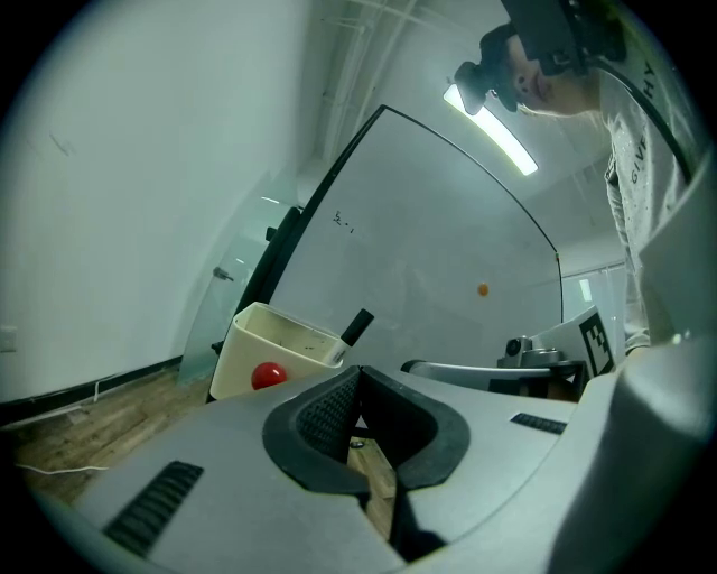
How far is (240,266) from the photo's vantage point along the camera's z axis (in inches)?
67.21

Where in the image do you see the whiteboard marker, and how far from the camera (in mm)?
(354, 327), 177 mm

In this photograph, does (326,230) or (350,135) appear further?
(350,135)

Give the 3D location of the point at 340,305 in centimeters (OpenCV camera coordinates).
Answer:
(-3.3, 3.3, 28.4)

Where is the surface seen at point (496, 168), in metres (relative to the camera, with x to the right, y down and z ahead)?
(0.686, -0.588, 0.602)

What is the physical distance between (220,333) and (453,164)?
240.2 cm

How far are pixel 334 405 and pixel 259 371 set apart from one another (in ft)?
0.32

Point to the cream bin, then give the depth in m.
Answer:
(240, 358), 0.139 m

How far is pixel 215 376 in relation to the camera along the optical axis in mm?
132

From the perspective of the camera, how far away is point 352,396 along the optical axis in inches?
3.68

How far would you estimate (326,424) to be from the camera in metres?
0.07

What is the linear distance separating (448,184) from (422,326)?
0.43 meters

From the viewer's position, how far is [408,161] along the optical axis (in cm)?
40.3

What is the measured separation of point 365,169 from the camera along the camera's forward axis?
1.170 feet

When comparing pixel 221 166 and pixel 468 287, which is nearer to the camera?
pixel 468 287

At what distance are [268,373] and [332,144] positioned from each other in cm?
310.6

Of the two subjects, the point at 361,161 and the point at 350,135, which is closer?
the point at 361,161

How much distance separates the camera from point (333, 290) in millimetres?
286

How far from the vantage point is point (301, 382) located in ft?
0.27
